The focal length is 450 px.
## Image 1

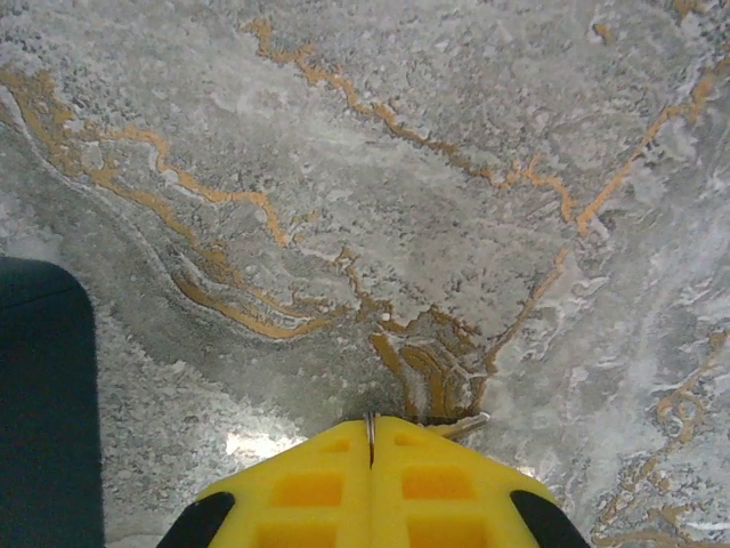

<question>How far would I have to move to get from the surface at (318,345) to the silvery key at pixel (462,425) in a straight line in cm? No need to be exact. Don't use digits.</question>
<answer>Four centimetres</answer>
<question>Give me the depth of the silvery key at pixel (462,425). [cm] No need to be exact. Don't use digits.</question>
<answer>Ten centimetres</answer>
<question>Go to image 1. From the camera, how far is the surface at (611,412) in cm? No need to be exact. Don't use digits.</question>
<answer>Nine centimetres</answer>
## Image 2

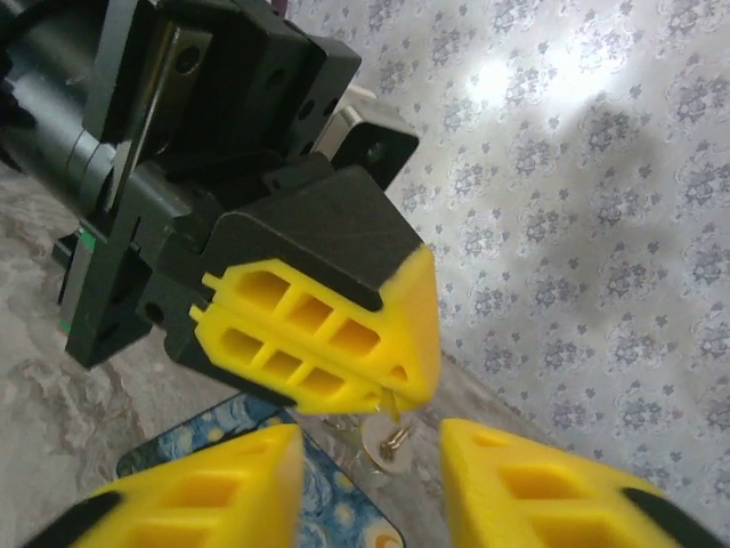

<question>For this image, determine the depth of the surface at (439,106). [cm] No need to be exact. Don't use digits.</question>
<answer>Fifty-eight centimetres</answer>
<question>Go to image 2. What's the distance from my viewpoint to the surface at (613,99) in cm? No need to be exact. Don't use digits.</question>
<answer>Forty-seven centimetres</answer>
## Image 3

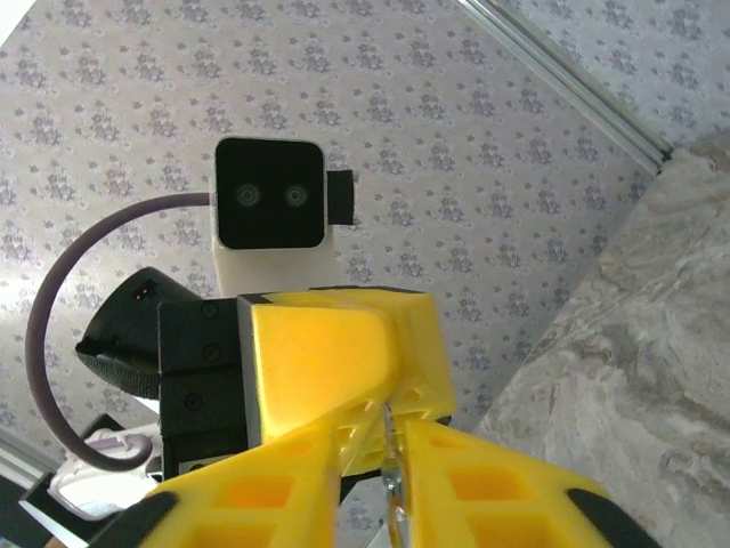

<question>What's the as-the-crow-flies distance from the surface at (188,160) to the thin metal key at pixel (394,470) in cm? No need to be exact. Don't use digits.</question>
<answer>Sixty-nine centimetres</answer>
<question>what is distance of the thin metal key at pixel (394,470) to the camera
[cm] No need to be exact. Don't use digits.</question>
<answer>Nine centimetres</answer>
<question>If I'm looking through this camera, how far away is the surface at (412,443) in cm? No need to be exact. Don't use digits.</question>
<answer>Eight centimetres</answer>
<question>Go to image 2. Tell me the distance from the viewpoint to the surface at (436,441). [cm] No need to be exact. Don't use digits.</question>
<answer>Fifty centimetres</answer>
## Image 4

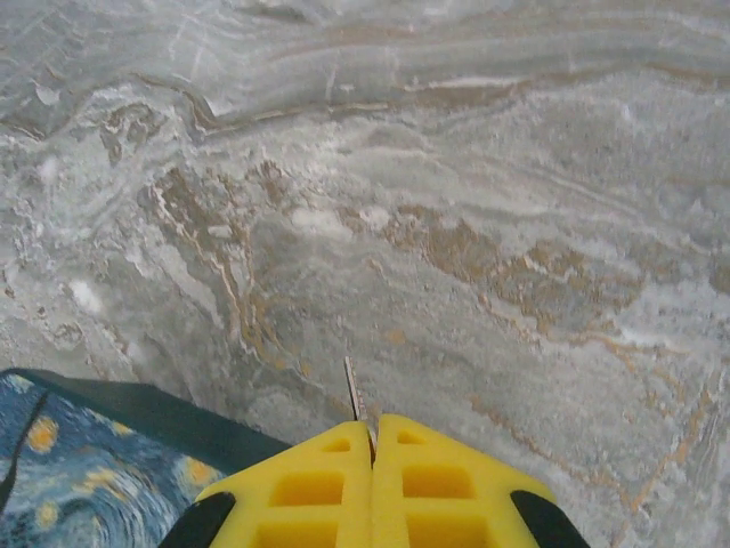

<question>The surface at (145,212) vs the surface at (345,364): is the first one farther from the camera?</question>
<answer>Yes</answer>
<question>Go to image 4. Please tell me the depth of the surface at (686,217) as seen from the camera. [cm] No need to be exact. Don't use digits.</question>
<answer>Twenty centimetres</answer>
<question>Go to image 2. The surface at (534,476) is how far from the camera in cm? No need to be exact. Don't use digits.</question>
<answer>Seven centimetres</answer>
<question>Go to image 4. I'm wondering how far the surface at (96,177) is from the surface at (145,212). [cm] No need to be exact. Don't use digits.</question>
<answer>Six centimetres</answer>
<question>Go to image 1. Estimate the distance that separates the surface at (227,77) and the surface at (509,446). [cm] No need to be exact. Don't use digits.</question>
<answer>Ten centimetres</answer>
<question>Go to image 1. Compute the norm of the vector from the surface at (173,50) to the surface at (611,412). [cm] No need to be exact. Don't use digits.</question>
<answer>Twelve centimetres</answer>
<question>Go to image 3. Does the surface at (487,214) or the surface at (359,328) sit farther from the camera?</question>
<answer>The surface at (487,214)</answer>
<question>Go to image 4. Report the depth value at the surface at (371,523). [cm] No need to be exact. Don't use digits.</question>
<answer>Six centimetres</answer>
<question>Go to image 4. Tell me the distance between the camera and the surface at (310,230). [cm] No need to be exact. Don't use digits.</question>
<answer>Twenty-five centimetres</answer>
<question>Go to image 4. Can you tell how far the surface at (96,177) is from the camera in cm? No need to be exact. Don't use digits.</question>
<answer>Thirty centimetres</answer>
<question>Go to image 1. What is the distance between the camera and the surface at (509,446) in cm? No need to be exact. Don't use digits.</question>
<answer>Ten centimetres</answer>
